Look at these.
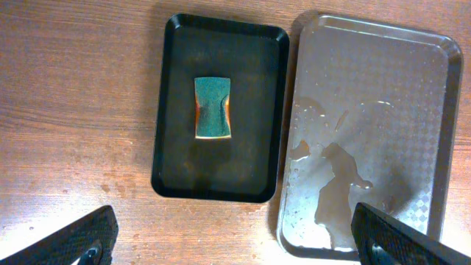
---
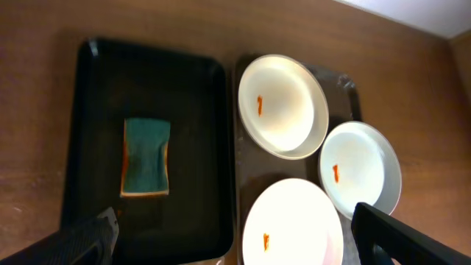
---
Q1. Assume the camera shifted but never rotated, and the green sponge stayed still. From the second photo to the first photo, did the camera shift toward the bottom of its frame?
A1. Yes

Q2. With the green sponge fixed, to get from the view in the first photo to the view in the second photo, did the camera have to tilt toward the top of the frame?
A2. Yes

